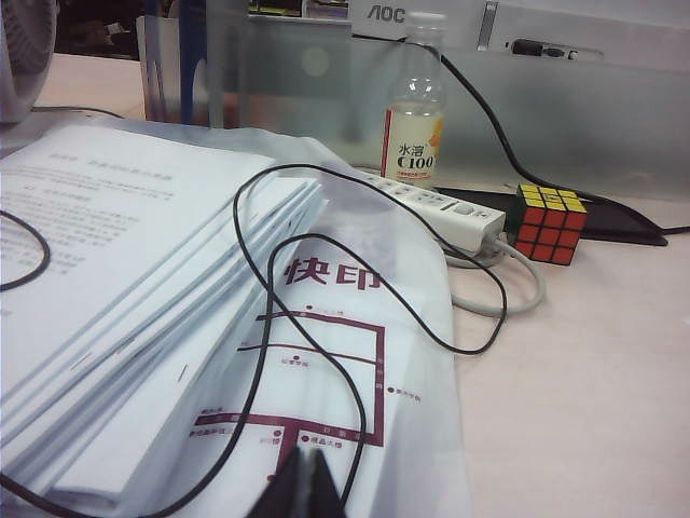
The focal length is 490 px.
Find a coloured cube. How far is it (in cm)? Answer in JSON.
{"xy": [547, 218], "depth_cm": 47.1}
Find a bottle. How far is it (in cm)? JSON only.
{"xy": [413, 128], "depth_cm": 53.4}
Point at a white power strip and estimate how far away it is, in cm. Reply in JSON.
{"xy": [464, 221], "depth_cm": 45.8}
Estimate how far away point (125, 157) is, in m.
0.407
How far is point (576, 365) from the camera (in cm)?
36.4
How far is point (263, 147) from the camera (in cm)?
46.7
